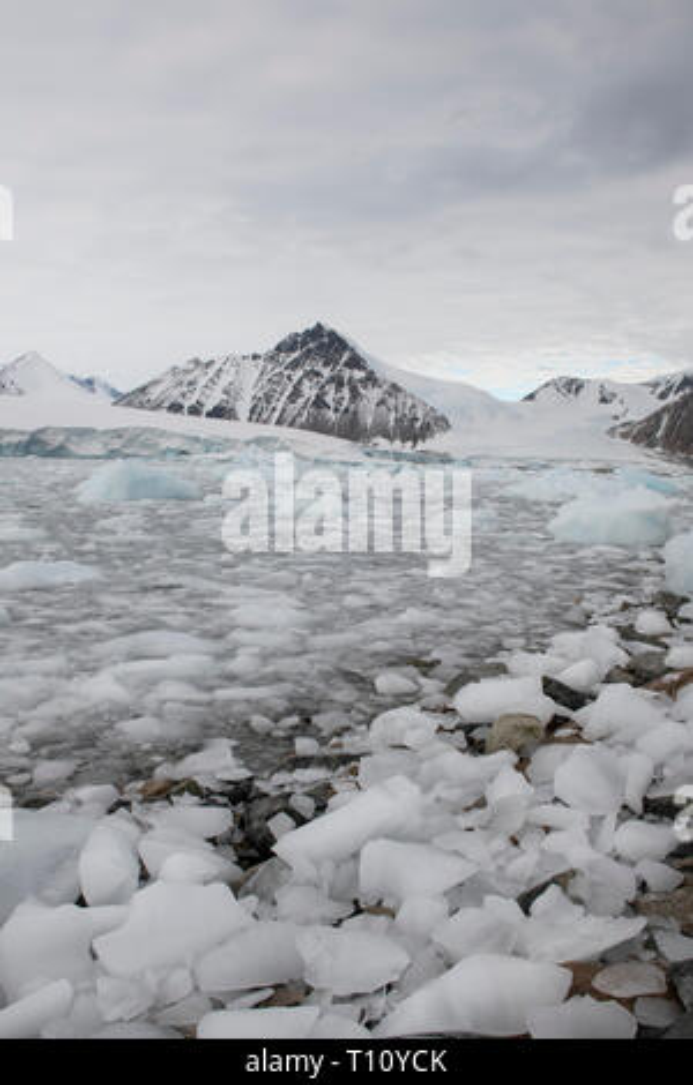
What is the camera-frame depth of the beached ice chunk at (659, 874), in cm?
158.1
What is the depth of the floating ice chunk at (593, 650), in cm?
344.1
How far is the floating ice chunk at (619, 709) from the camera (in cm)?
247.1
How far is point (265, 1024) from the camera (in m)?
1.213
